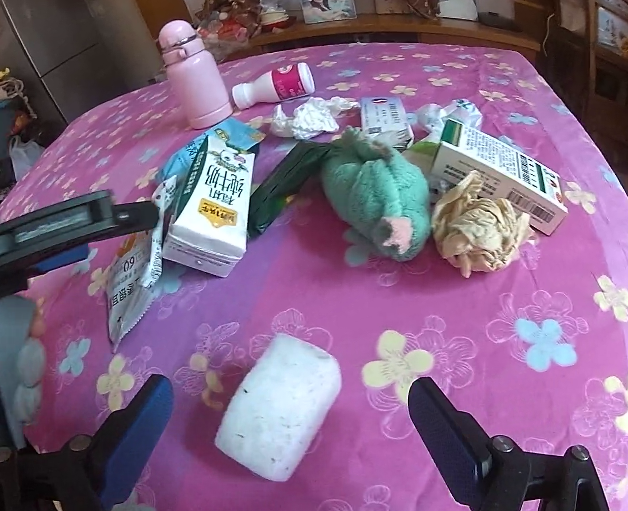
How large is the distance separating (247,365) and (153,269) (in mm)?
80

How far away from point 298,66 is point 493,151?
0.940ft

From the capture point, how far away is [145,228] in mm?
170

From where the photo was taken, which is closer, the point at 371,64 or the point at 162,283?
the point at 162,283

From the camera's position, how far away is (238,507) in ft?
0.366

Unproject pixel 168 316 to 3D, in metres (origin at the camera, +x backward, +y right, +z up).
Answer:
(-0.196, -0.100, -0.041)

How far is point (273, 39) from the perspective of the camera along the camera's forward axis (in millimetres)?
1181

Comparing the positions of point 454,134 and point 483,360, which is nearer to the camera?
point 483,360

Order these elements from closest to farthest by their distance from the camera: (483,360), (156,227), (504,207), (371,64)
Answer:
(483,360) < (504,207) < (156,227) < (371,64)

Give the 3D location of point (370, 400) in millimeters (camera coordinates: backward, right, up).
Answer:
(-140, 29, -70)

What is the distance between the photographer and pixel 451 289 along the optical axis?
17.1 centimetres

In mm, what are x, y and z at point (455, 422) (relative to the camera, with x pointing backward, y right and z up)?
(-75, 43, -47)

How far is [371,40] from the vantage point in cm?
116.2

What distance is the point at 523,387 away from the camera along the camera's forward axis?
4.92 inches

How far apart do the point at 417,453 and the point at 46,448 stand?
0.846 ft

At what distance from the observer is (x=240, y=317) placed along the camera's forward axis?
0.609 feet

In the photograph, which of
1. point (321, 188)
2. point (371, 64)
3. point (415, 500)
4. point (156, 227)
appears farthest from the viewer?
point (371, 64)

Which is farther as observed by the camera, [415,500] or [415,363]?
[415,363]

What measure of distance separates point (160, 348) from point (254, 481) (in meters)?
0.106

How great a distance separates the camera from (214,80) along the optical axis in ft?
1.192

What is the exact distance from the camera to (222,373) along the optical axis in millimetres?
162

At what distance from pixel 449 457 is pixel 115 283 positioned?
0.235 m

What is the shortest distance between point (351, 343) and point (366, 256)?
6.1 cm
